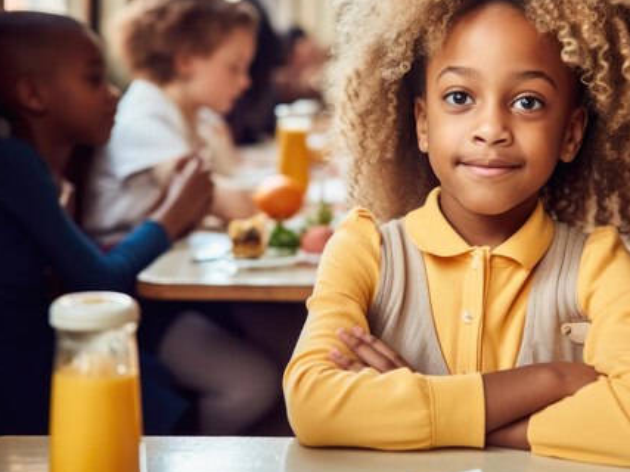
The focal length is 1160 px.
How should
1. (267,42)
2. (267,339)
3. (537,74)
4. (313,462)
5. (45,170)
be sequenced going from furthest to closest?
(267,42), (267,339), (45,170), (537,74), (313,462)

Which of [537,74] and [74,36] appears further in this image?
[74,36]

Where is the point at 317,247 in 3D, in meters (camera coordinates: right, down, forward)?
(0.01, 0.02, 2.38)

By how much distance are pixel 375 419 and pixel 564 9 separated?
22.4 inches

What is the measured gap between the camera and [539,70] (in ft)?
4.66

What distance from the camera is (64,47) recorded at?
2387 mm

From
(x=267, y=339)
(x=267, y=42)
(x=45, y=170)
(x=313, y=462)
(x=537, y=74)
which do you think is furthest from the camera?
(x=267, y=42)

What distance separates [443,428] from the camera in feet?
4.05

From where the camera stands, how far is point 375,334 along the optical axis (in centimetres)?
148

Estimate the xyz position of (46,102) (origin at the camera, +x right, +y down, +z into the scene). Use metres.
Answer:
(-0.54, -0.27, 2.36)

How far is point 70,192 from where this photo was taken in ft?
9.49

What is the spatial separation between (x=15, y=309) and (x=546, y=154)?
1149mm

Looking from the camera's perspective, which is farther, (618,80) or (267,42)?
(267,42)

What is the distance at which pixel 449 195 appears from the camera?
152cm

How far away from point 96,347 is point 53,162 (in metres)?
1.61

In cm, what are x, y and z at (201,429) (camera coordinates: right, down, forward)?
(-26, 44, 267)

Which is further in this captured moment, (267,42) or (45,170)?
(267,42)

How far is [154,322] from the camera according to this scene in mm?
2735

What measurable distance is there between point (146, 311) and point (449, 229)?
4.60ft

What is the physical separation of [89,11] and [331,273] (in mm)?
2922

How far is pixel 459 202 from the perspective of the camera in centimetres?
150

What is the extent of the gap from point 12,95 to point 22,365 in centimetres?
54

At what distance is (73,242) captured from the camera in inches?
86.7
